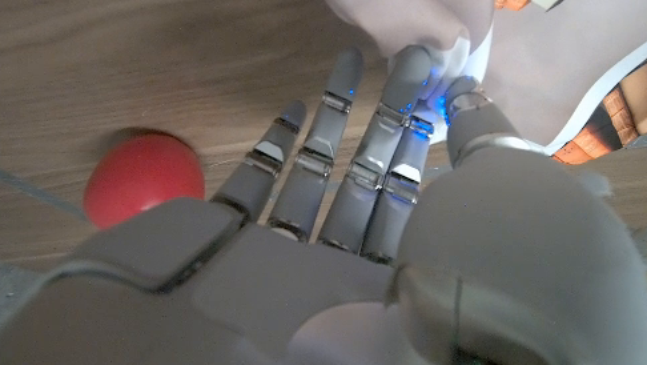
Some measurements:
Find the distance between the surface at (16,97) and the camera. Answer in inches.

~8.6 in.

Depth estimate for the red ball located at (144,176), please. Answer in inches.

~8.7 in.

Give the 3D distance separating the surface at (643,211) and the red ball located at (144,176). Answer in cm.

~62.2 cm.

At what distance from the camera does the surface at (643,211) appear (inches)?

~15.2 in.

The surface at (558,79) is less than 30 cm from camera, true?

Yes.

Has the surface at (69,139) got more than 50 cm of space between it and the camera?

No.

